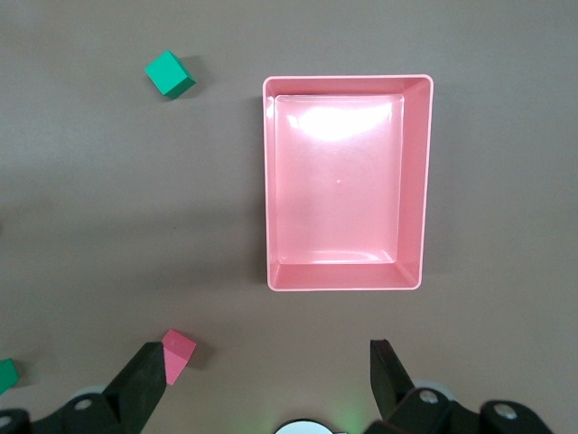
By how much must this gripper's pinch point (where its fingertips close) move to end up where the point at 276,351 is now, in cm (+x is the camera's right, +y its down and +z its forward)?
(-1.8, 20.2, 52.3)

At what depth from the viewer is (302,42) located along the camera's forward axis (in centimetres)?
56.9

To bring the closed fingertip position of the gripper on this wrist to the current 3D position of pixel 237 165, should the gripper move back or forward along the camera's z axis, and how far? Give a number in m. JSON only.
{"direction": "forward", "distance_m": 0.449}

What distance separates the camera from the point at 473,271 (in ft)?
2.119

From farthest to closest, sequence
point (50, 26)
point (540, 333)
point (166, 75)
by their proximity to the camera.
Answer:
1. point (540, 333)
2. point (50, 26)
3. point (166, 75)

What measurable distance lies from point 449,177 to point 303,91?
0.961ft

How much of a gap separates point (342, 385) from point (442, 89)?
0.585 metres

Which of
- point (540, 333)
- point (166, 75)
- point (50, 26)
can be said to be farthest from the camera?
point (540, 333)

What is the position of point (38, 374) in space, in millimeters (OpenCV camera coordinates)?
(-516, 319, 707)

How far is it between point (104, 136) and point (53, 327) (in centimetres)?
39.4

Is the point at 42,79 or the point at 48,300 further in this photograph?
the point at 48,300

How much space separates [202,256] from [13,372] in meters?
0.454

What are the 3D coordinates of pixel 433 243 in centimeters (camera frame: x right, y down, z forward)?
(26.1, 4.6, 63.6)

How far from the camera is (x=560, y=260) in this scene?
0.638m

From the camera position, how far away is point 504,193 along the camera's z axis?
0.614 metres

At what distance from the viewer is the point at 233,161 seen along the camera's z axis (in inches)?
24.06

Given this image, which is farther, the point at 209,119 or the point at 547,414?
the point at 547,414

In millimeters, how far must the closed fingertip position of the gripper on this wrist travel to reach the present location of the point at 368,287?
417

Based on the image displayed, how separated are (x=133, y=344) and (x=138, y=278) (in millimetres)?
140

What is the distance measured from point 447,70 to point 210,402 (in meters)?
0.768

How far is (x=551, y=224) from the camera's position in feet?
2.049

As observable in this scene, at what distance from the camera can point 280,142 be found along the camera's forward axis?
0.604 m

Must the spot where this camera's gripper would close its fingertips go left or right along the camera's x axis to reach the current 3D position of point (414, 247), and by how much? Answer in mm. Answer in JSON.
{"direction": "right", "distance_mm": 211}

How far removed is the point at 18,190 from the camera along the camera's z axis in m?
0.627

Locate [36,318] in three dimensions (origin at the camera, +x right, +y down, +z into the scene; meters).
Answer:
(-0.501, 0.197, 0.680)

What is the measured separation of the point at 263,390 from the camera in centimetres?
70.6
